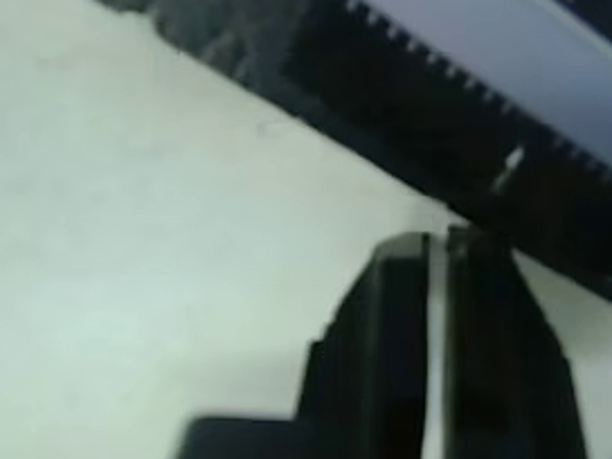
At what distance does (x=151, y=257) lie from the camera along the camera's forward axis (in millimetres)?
130

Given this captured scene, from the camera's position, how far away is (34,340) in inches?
5.41

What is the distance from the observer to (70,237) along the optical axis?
0.434ft

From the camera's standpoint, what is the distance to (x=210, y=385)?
136 millimetres

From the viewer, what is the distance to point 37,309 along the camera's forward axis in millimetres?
136

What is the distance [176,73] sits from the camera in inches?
4.90

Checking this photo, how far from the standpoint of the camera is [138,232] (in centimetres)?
13.0

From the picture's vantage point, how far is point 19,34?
0.125 m

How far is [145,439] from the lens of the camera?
140 millimetres
